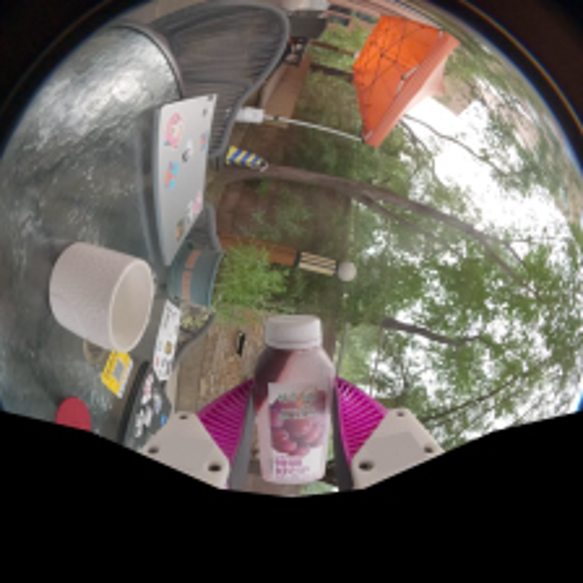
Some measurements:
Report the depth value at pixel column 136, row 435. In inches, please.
approx. 12.1 in
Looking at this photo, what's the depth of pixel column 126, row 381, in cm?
approx. 32.0 cm
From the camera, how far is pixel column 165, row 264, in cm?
approx. 41.5 cm
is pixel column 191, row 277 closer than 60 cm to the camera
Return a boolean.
true
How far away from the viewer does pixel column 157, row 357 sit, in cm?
approx. 47.4 cm
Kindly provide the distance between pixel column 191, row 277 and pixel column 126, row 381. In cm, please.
approx. 27.6 cm
